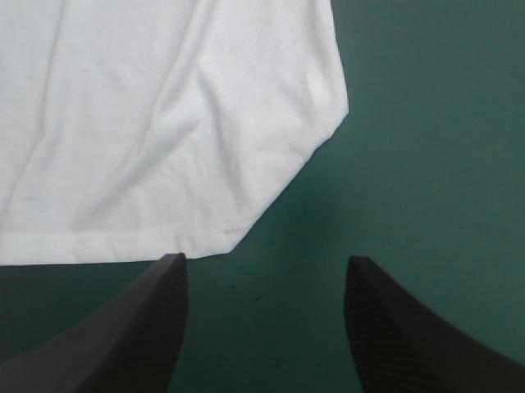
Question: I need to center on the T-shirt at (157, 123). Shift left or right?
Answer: left

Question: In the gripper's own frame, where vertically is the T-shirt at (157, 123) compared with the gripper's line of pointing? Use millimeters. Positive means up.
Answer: 8

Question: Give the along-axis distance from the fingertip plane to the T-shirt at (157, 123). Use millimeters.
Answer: 177

